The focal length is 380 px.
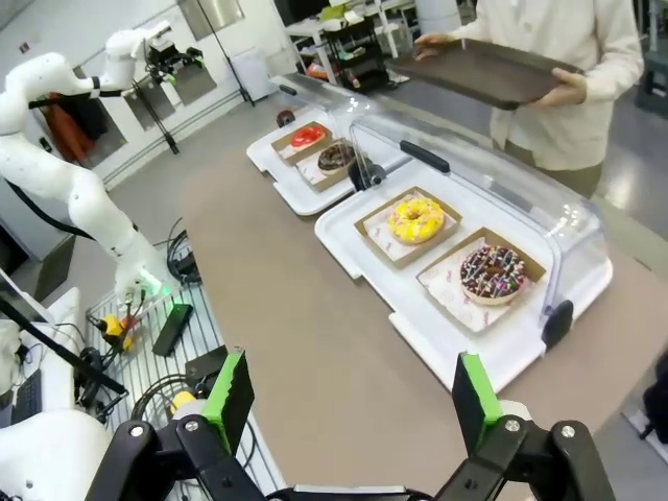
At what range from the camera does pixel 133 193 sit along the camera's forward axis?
3.41 meters

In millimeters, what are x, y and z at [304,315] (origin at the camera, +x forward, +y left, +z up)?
(610, 50, -93)

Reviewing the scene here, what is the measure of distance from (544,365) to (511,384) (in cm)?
5.0

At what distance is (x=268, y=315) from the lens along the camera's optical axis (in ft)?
2.08

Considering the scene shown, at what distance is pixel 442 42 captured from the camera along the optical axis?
71.0 centimetres

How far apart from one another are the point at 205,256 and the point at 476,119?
7.065 ft

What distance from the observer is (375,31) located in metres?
2.80

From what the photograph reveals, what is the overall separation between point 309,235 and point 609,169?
191.6cm

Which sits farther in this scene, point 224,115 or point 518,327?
point 224,115

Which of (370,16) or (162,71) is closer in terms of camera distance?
(162,71)

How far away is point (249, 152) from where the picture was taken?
1037 millimetres

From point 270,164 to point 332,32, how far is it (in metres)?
2.20

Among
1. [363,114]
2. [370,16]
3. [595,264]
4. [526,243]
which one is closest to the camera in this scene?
[595,264]

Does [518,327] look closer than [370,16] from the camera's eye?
Yes

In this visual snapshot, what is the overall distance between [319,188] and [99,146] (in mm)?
3928

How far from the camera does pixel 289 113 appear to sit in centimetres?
107.8

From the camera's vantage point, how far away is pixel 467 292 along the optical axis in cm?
50.3

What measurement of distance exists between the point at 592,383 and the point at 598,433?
0.07m

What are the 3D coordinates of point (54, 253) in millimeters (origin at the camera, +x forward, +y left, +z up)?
(3476, 3175, 62)

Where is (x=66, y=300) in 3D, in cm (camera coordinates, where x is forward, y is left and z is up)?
(107.8, 93.0, -14.4)

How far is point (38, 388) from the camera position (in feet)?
2.73

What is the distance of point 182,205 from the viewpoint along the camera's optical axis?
1027 millimetres

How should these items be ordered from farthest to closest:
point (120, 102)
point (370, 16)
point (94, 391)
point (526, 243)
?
point (120, 102)
point (370, 16)
point (94, 391)
point (526, 243)
